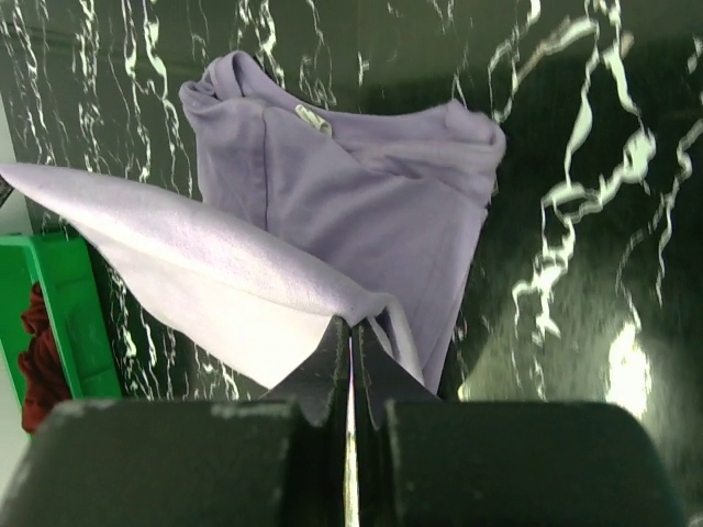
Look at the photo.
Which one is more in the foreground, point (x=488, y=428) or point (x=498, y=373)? point (x=488, y=428)
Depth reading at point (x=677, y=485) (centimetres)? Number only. 21.9
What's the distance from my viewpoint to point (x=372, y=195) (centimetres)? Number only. 26.6
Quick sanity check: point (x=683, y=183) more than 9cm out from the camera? yes
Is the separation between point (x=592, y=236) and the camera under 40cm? yes
